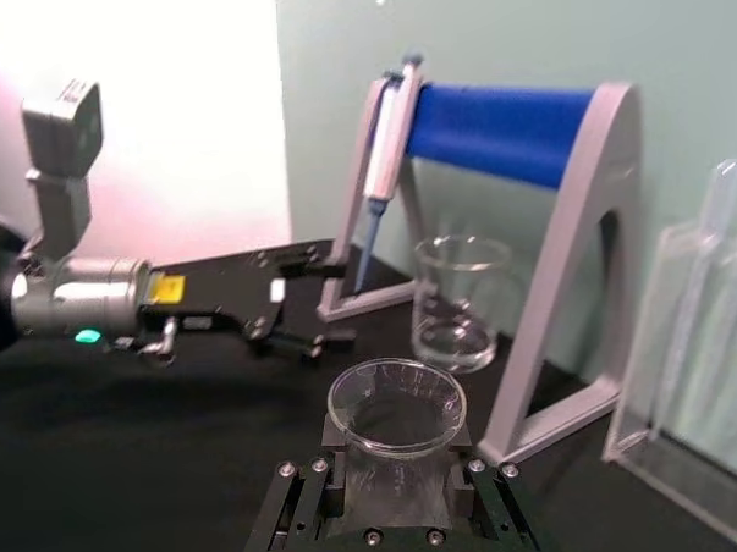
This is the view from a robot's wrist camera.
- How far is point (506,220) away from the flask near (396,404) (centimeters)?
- Approx. 39.7 cm
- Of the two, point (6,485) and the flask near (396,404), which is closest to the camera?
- The flask near (396,404)
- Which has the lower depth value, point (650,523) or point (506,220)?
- Point (650,523)
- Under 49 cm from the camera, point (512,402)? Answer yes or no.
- Yes
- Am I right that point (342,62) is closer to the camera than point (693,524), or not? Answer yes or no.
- No
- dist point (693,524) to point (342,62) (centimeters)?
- Approx. 71.0 cm
